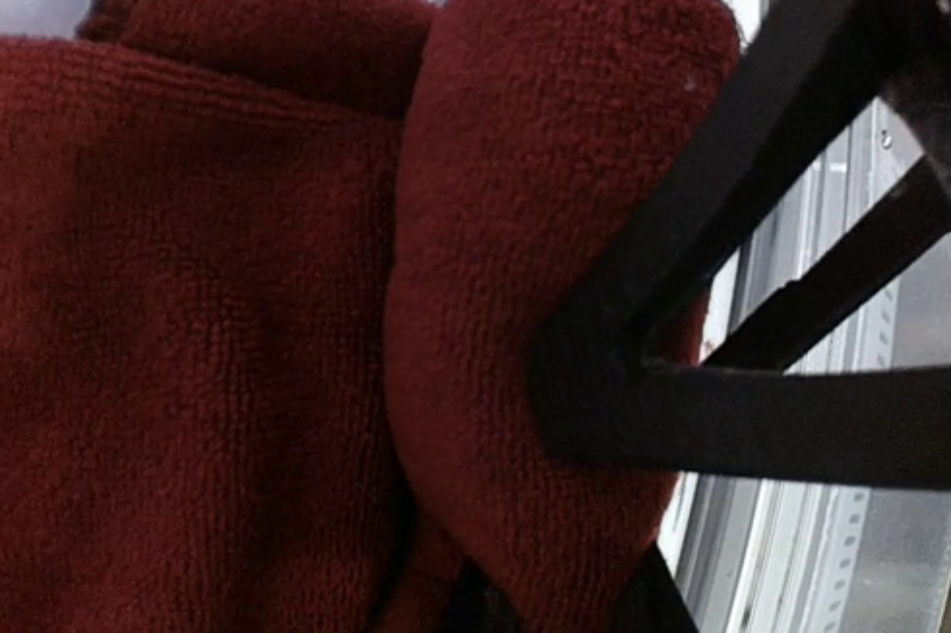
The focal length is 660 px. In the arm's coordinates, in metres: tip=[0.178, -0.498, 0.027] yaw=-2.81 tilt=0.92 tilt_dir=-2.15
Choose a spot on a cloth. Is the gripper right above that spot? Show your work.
Cloth: at (246, 295)
Going straight down, the gripper lands at: (455, 510)
Gap right in the picture ≈ -0.042 m
Gap up in the picture ≈ 0.041 m
Picture right, in the arm's axes = (cos(yaw), sin(yaw)) = (cos(-2.81), sin(-2.81)) = (-0.946, -0.326)
Picture up, in the arm's axes = (-sin(yaw), cos(yaw)) = (0.326, -0.946)
Move = gap right × picture right + gap up × picture up = -0.042 × (-0.946, -0.326) + 0.041 × (0.326, -0.946) = (0.053, -0.025) m
New position = tip + move = (0.178, -0.498) + (0.053, -0.025) = (0.231, -0.523) m
Length of the move = √(0.053² + (-0.025)²) = 0.059 m
Lined up (within 0.02 m)? 0.059 ≥ 0.02, so no
